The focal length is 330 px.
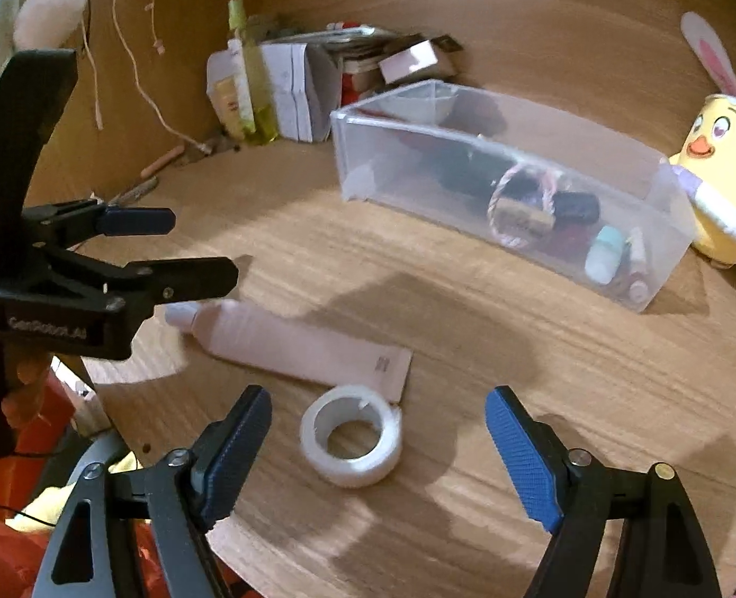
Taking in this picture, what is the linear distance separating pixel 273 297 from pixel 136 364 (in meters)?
0.10

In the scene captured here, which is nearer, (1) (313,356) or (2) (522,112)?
(1) (313,356)

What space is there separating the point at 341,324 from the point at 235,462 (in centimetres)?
10.9

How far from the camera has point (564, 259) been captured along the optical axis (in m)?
0.18

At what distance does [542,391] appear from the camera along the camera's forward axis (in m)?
0.14

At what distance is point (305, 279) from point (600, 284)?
0.638ft

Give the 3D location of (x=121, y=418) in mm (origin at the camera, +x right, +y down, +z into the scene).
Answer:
(-145, 69, 141)

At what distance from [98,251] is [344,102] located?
0.35 meters

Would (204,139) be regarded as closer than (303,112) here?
No

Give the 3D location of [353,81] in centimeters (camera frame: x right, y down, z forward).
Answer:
(-1.9, -26.6, 33.6)

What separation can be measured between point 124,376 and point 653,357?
13.03 inches

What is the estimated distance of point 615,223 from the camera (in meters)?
0.14

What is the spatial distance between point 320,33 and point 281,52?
6.5 centimetres

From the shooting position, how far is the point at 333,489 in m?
0.12

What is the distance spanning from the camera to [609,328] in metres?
0.16

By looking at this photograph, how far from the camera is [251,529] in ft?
0.35

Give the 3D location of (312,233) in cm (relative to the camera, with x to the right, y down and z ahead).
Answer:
(-4.2, -5.0, 24.1)

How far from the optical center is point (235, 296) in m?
0.20

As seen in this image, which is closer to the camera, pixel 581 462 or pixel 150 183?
pixel 581 462

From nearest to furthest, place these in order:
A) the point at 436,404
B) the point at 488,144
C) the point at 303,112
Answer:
the point at 436,404
the point at 488,144
the point at 303,112

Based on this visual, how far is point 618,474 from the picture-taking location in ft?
0.19

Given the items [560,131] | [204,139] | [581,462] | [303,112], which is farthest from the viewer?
[204,139]

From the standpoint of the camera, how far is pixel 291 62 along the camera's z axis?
29.7 centimetres
